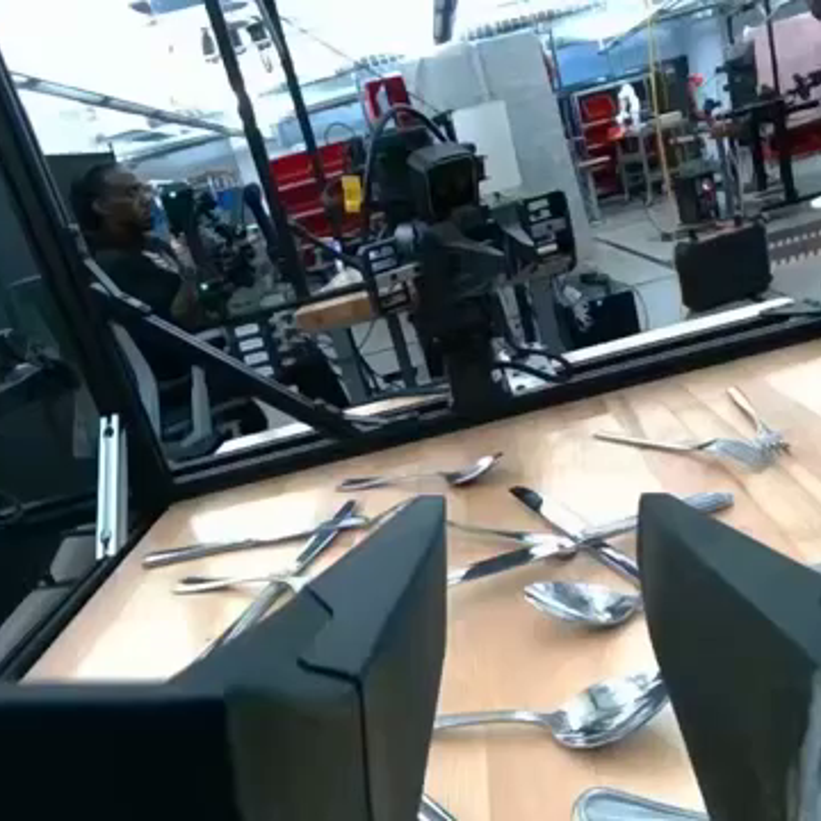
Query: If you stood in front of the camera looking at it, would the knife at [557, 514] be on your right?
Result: No.
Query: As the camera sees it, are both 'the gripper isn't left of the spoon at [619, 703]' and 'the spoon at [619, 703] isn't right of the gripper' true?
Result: No.
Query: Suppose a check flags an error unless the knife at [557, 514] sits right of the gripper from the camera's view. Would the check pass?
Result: Yes.
